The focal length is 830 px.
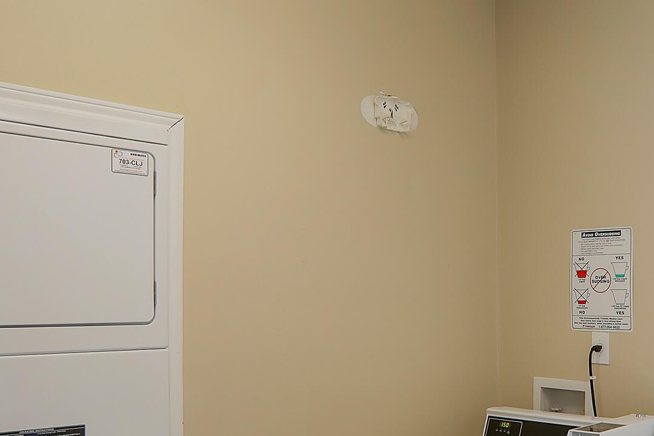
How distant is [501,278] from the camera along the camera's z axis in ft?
11.5

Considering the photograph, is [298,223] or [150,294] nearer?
[150,294]

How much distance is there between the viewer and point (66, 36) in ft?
7.55

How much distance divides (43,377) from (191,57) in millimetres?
1073

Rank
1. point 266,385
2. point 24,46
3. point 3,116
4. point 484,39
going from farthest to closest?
point 484,39 → point 266,385 → point 24,46 → point 3,116

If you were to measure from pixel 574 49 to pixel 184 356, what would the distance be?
1937 mm

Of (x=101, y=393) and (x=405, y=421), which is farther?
(x=405, y=421)

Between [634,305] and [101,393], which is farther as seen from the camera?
[634,305]

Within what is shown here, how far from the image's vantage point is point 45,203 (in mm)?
1931

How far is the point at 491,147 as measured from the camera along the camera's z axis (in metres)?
3.53

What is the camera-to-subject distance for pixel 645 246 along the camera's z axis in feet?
9.78

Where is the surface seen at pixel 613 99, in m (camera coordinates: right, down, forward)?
(1.11, -0.46, 3.11)

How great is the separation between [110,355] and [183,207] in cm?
59

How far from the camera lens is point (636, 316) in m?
3.00

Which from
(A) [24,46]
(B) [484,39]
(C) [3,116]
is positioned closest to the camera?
(C) [3,116]

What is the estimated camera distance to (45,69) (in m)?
2.26

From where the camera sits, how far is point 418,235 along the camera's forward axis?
3.19 meters

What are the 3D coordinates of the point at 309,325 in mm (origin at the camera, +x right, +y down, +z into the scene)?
(-51, 364, 2801)

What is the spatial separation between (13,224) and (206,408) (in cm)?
89

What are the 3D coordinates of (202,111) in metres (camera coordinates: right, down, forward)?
(-0.37, -0.32, 2.56)

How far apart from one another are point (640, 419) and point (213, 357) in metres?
1.42

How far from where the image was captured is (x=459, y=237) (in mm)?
3356

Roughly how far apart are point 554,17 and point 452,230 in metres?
0.97
